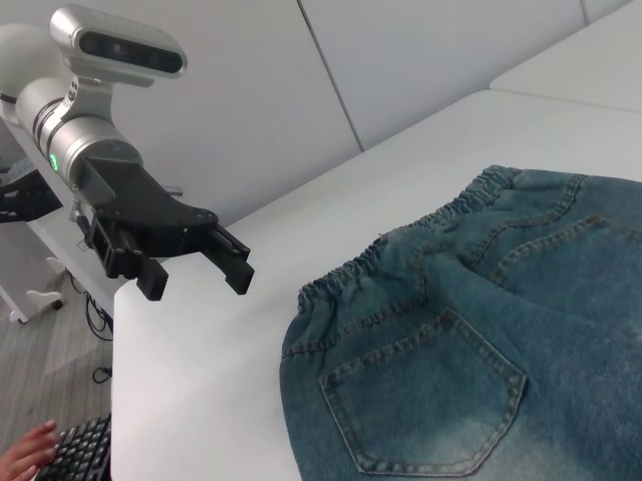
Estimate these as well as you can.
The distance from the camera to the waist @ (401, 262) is 0.533 m.
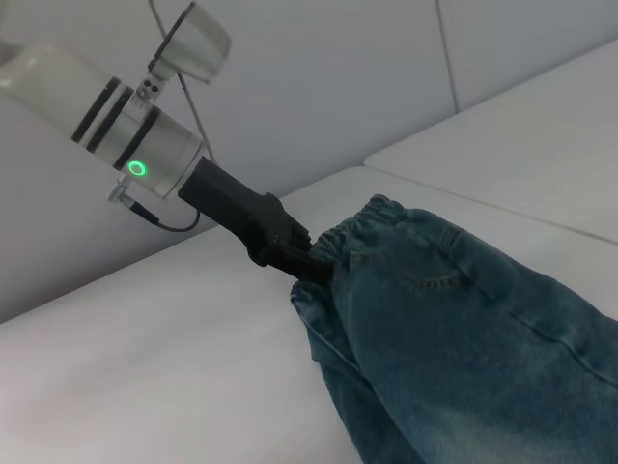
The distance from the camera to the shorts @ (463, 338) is 0.418 m.
